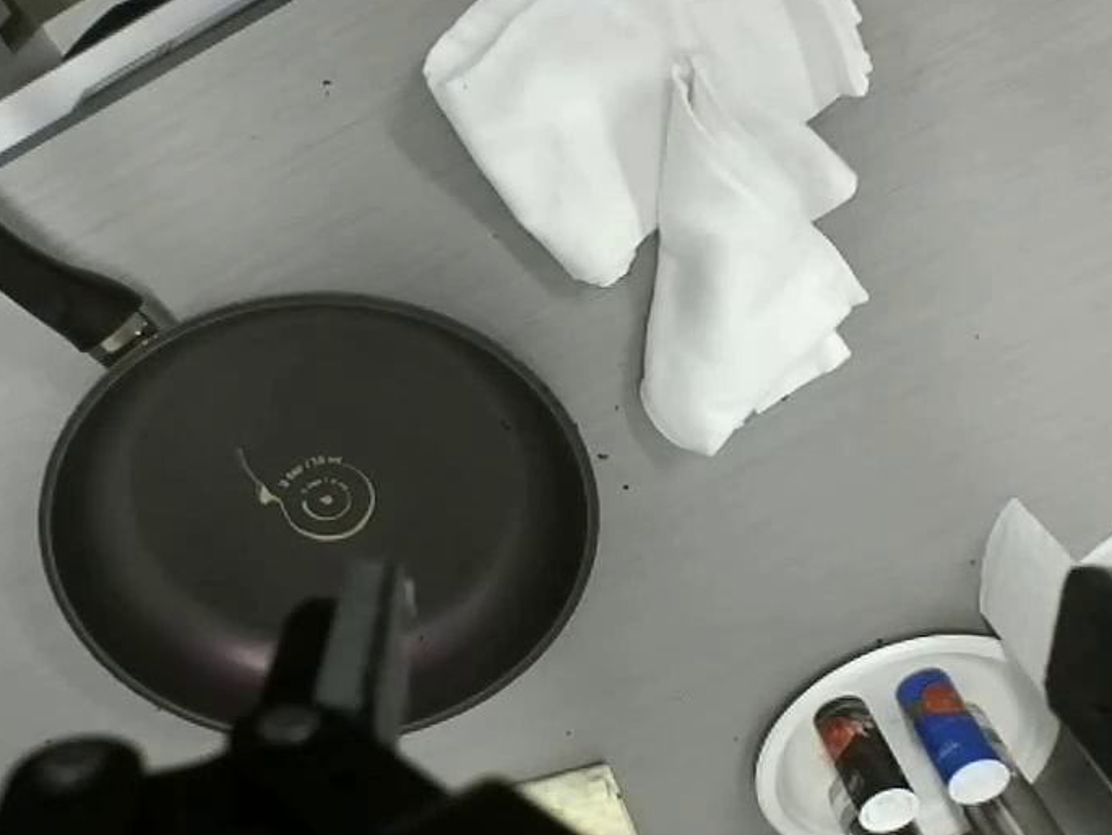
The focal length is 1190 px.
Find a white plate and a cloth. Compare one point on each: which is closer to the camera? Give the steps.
White plate: pixel (797, 780), depth ~ 87.7 cm
Cloth: pixel (638, 69), depth ~ 59.3 cm
Depths: 59.3 < 87.7
Closer to the camera: cloth
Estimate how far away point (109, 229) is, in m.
0.63
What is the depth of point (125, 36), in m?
0.60
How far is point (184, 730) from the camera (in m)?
0.82
